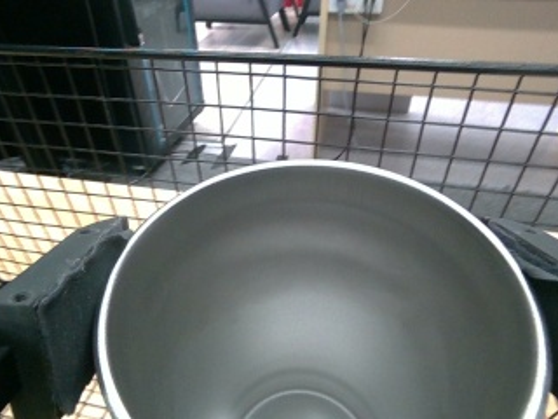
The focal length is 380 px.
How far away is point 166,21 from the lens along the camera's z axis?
1527 mm

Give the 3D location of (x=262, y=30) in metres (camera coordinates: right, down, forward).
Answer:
(-0.148, -1.583, 3.341)

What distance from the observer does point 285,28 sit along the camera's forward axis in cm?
337.3

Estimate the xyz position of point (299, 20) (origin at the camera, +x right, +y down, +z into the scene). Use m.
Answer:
(0.178, -1.696, 3.387)

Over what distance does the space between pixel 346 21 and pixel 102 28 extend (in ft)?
2.515

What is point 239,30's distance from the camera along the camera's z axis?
3.355 metres

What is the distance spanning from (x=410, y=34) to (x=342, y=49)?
0.732 ft

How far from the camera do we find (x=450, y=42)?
4.114ft

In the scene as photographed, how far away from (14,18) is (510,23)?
151.0cm

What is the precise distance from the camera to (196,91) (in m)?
1.894

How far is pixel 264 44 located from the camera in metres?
3.052

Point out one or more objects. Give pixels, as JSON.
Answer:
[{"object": "steel cup", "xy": [319, 306]}]

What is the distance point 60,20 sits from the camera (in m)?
1.076

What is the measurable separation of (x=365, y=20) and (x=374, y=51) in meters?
0.110

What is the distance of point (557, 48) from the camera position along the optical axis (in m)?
1.225
